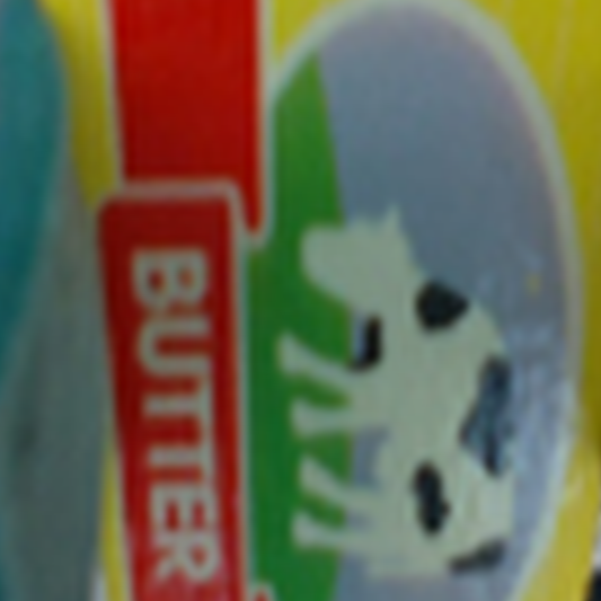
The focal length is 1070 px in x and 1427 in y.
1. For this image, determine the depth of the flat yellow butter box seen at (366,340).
It's roughly 3.4 inches from the lens.
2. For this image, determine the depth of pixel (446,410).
It's roughly 3.5 inches from the lens.
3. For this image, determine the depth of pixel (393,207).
It's roughly 3.3 inches from the lens.
